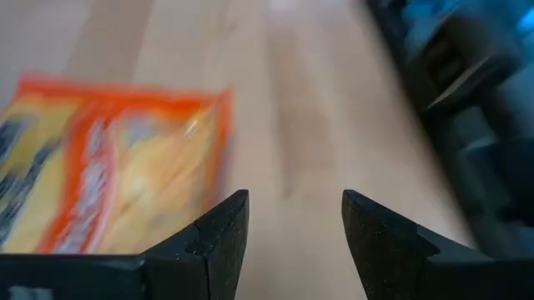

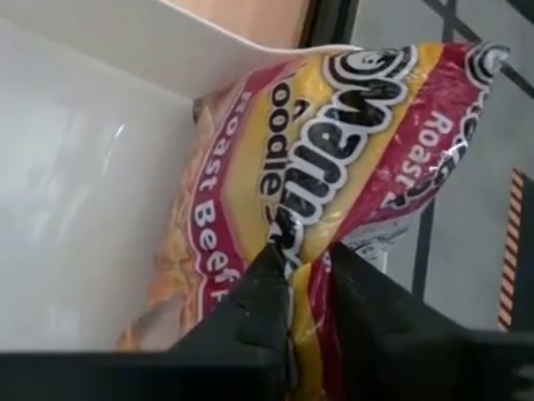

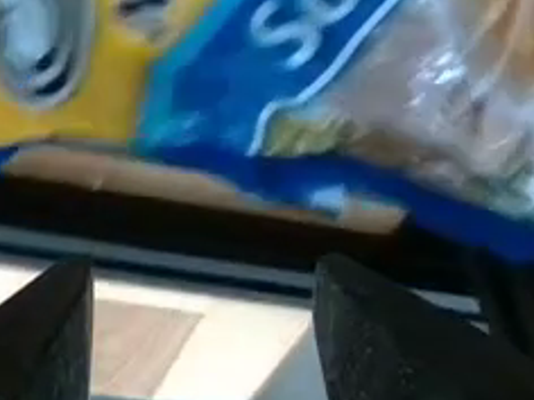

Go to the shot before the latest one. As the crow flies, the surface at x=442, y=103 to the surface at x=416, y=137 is 1.1 cm.
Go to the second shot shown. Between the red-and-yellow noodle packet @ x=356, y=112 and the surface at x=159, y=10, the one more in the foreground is the red-and-yellow noodle packet @ x=356, y=112.
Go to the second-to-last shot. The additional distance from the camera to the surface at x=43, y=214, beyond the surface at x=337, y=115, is 5.4 cm.
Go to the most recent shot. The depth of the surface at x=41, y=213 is 23.7 cm.
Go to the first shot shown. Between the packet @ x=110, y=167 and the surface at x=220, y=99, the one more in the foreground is the packet @ x=110, y=167.
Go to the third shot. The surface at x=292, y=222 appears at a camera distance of 26.2 cm.
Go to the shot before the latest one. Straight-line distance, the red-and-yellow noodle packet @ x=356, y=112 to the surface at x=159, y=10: 8.3 cm.
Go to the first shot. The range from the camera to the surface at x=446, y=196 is 16.4 cm.
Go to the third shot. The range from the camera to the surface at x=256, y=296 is 28.1 cm.
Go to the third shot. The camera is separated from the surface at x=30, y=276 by 25.9 cm.
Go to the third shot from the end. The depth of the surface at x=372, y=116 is 19.5 cm.
